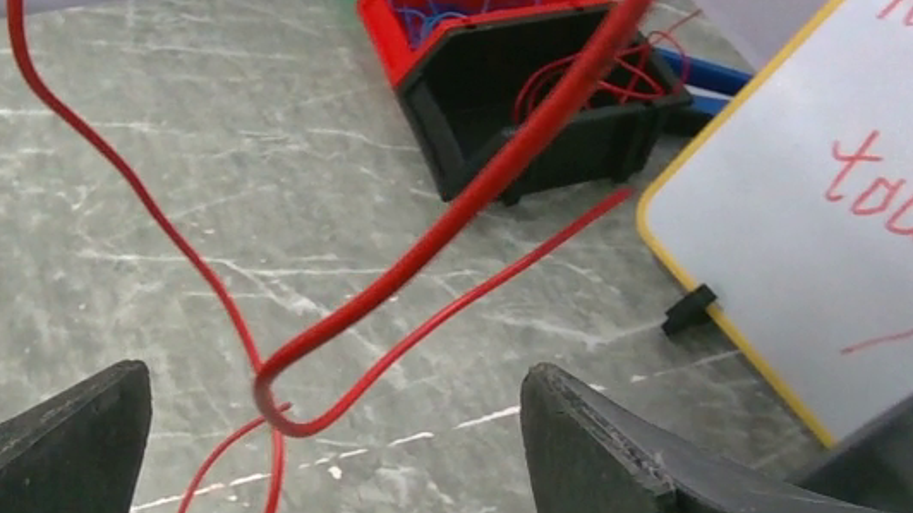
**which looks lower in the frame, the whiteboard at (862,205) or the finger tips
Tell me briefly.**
In the frame, the finger tips appear lower than the whiteboard at (862,205).

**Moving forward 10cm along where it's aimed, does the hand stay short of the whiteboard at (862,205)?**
yes

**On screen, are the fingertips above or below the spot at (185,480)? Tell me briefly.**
In the frame, the fingertips are above the spot at (185,480).

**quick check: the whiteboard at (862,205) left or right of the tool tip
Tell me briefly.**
Aligning the TCP with the whiteboard at (862,205) requires a shift to the right.

